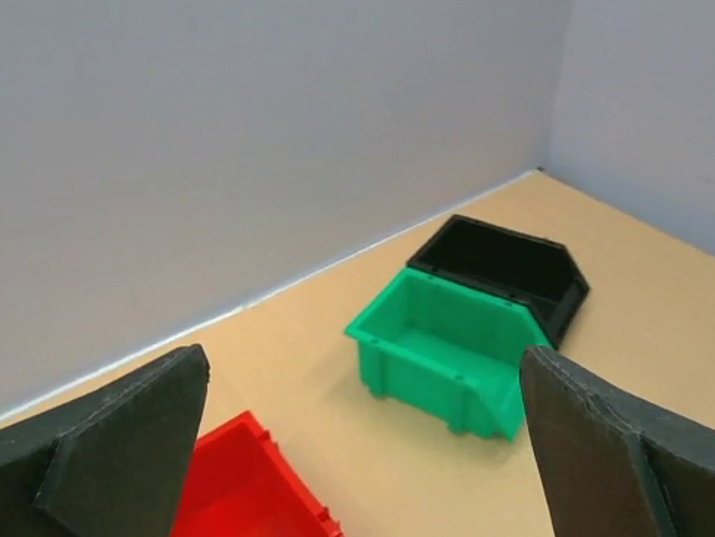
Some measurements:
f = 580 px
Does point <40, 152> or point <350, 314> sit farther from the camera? Point <350, 314>
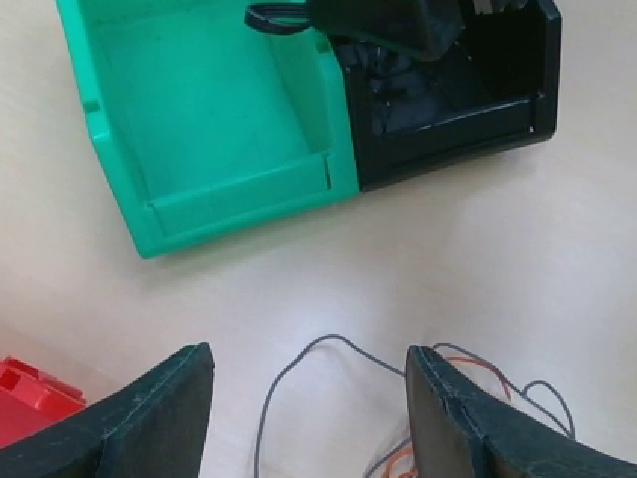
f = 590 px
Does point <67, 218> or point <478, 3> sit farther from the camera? Point <67, 218>
